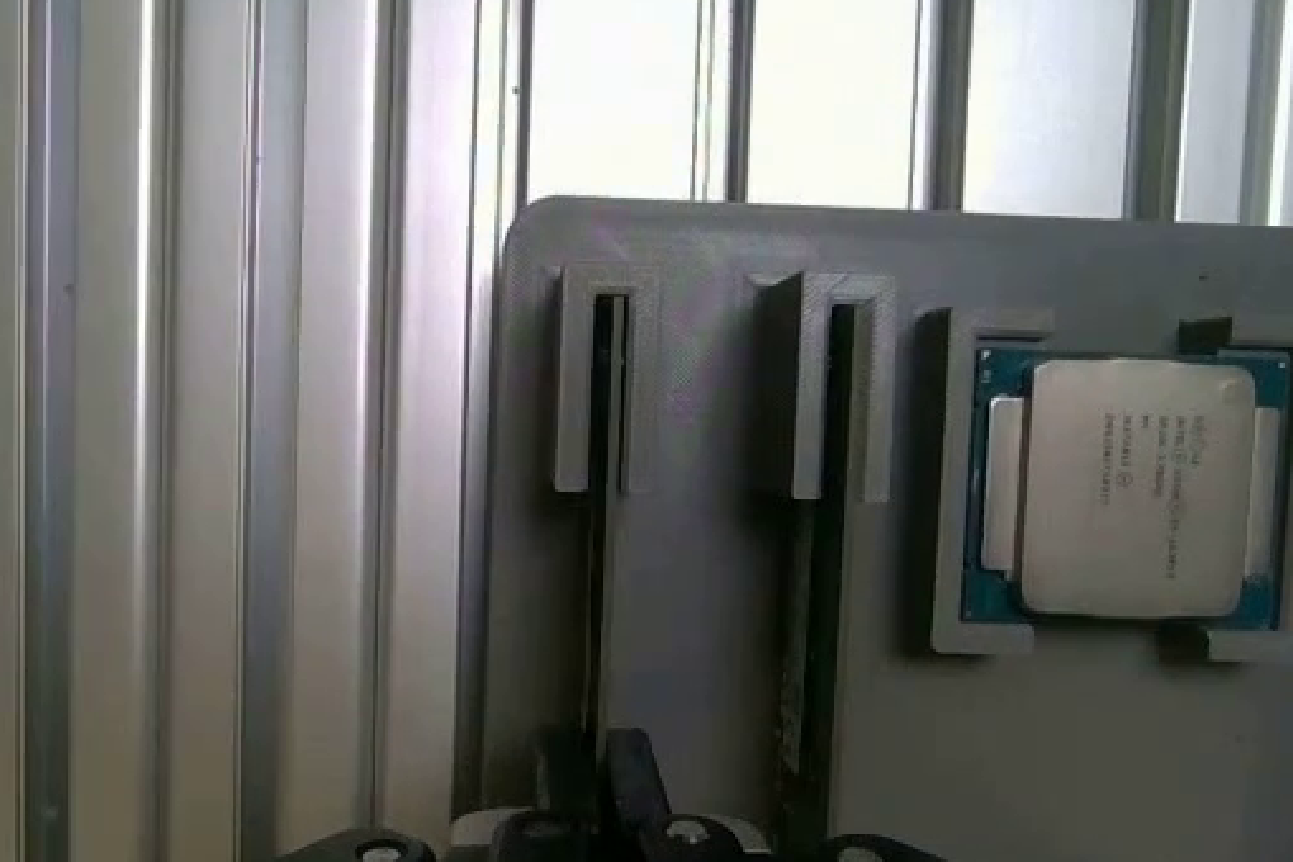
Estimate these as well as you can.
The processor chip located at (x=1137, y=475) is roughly 3.8 cm across.
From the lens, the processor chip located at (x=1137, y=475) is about 16.1 cm away.
